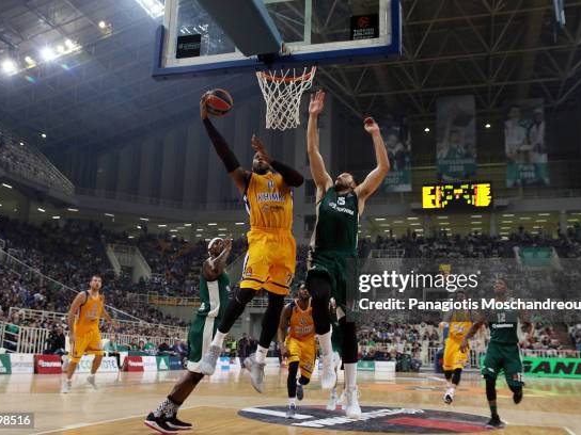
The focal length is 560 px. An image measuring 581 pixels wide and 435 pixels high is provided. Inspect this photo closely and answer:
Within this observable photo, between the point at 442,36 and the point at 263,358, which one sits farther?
the point at 442,36

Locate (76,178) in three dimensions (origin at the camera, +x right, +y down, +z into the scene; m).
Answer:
(-14.96, -2.72, 39.20)

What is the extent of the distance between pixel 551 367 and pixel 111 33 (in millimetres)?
24589

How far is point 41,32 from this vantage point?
1028 inches

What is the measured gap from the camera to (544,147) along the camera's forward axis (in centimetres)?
3299

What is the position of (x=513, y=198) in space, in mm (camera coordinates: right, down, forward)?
(14120, -1185, 35738)

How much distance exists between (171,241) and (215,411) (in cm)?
3416

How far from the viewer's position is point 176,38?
357 inches

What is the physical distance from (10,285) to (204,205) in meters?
19.5

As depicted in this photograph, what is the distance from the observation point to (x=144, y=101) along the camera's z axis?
3657cm

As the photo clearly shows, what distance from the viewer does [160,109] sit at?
3892 centimetres

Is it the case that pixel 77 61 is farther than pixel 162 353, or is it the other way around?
pixel 77 61

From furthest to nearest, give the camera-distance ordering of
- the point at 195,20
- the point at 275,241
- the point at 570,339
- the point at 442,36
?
the point at 442,36
the point at 570,339
the point at 195,20
the point at 275,241

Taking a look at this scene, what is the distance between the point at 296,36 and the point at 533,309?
23822 mm

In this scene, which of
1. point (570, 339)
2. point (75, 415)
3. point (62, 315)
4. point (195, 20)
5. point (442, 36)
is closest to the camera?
point (75, 415)

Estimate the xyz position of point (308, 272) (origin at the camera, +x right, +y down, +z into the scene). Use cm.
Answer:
(16, 51, 518)

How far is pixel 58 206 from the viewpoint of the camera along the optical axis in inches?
1405

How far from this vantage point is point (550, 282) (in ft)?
95.9

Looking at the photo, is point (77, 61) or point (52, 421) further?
point (77, 61)

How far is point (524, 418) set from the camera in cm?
798

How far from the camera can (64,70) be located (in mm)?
29230

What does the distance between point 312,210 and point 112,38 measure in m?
16.3

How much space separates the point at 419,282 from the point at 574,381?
12.3m
